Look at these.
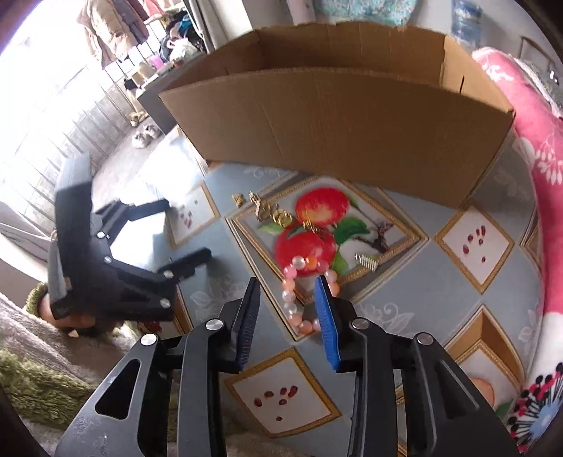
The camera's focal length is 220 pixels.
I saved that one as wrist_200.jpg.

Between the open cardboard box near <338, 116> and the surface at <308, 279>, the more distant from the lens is the surface at <308, 279>.
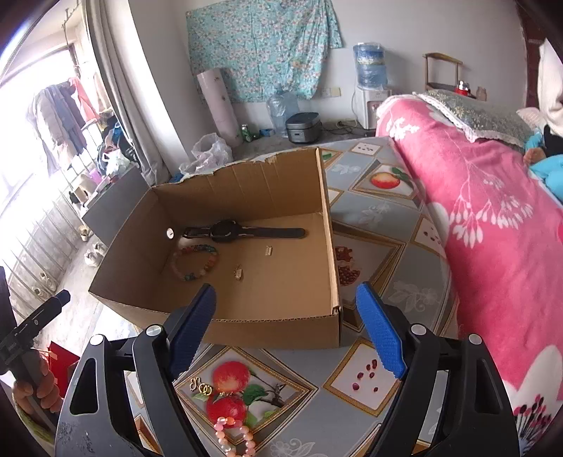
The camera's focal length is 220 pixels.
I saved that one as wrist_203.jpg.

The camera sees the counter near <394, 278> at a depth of 234 mm.
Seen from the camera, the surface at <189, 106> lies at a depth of 1529 mm.
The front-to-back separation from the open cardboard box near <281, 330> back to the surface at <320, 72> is 1304 mm.
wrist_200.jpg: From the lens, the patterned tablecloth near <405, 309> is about 145 mm away.
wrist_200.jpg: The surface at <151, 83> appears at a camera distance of 998 mm.
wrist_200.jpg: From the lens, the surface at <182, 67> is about 1019 mm away.
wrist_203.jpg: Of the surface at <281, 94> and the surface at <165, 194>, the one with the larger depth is the surface at <281, 94>.
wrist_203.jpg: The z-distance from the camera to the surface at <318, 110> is 1750 mm.
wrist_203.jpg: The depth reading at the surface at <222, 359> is 216 mm.
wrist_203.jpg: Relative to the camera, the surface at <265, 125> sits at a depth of 1905 mm.
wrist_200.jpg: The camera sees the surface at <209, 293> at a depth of 190 mm.
